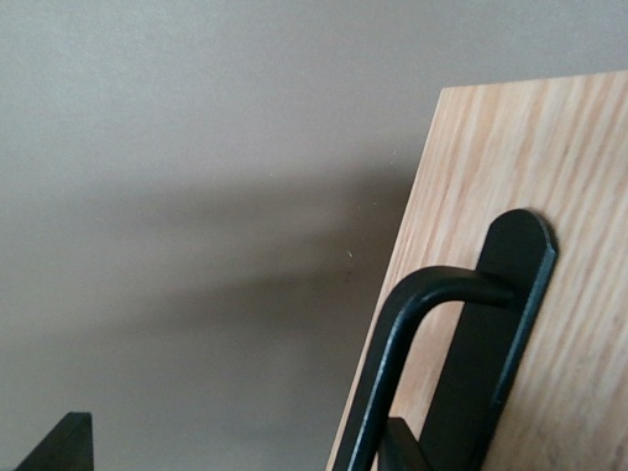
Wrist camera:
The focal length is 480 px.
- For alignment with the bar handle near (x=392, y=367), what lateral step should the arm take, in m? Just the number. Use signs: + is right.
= 0.047
